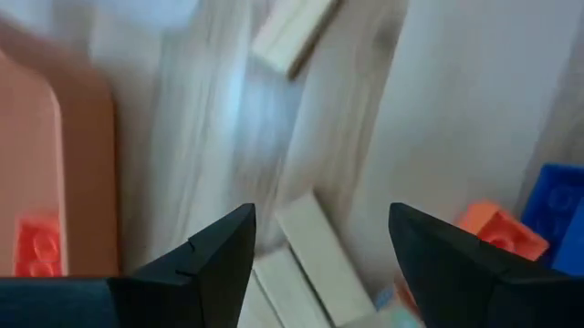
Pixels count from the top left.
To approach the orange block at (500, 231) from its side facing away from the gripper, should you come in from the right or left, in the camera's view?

Right

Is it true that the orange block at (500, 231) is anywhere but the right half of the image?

No

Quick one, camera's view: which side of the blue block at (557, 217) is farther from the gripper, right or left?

Right

